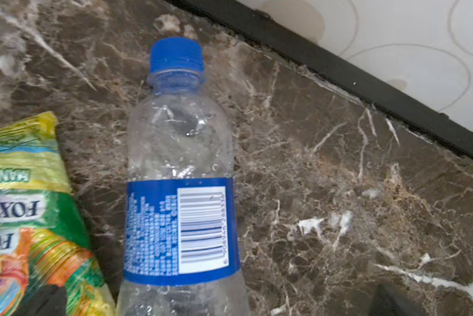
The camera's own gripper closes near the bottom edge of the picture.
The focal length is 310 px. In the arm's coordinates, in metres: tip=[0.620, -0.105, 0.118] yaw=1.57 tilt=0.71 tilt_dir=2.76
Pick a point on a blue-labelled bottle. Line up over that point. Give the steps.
Blue-labelled bottle: pixel (183, 309)
Spot straight below the gripper: (183, 272)
Offset right in the image ≈ 0.001 m
Offset up in the image ≈ -0.014 m
Image right, in the arm's axes = (cos(yaw), sin(yaw)) = (cos(1.57), sin(1.57)) = (0.001, 1.000)
Image up, in the arm's axes = (-sin(yaw), cos(yaw)) = (-1.000, 0.001)
Move = offset right · image right + offset up · image up = 0.001 · (0.001, 1.000) + (-0.014) · (-1.000, 0.001) = (0.014, 0.001) m
New position = tip + move = (0.620, -0.105) + (0.014, 0.001) = (0.634, -0.104) m
Length of the move = √(0.014² + 0.001²) = 0.014 m
Lined up already (within 0.02 m)? 0.014 < 0.02, so yes
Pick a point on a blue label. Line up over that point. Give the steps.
Blue label: pixel (180, 249)
Spot straight below the gripper: (183, 272)
Offset right in the image ≈ -0.001 m
Offset up in the image ≈ 0.009 m
Image right, in the arm's axes = (cos(yaw), sin(yaw)) = (cos(1.57), sin(1.57)) = (0.001, 1.000)
Image up, in the arm's axes = (-sin(yaw), cos(yaw)) = (-1.000, 0.001)
Move = offset right · image right + offset up · image up = -0.001 · (0.001, 1.000) + 0.009 · (-1.000, 0.001) = (-0.009, -0.001) m
New position = tip + move = (0.620, -0.105) + (-0.009, -0.001) = (0.611, -0.106) m
Length of the move = √((-0.009)² + (-0.001)²) = 0.009 m
Lined up already (within 0.02 m)? 0.009 < 0.02, so yes
